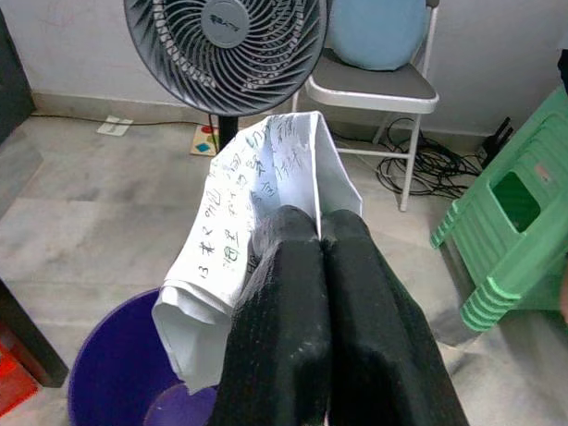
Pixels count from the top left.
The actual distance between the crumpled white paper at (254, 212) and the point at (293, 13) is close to 43.1 cm.
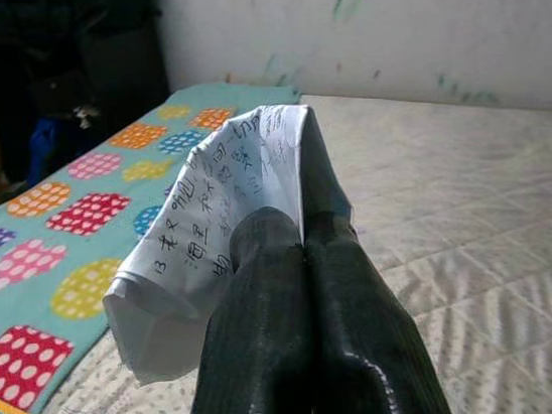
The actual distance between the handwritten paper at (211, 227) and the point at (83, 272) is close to 68.5 cm.
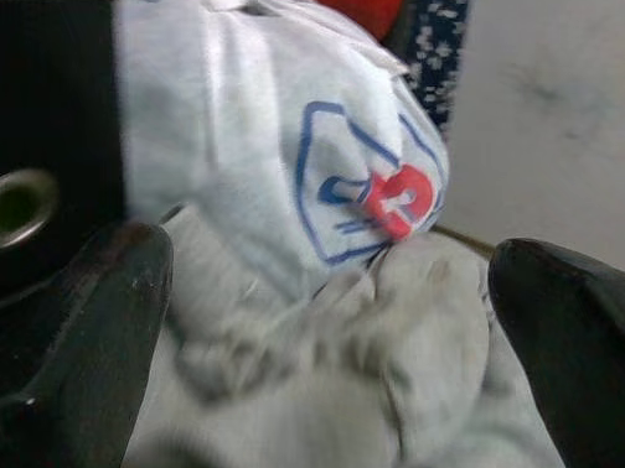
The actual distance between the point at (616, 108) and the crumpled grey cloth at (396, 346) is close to 89.1 cm.
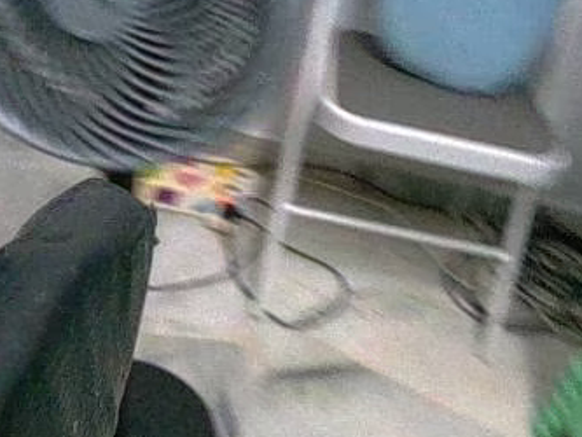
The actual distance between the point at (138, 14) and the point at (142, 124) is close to 7.6 cm.
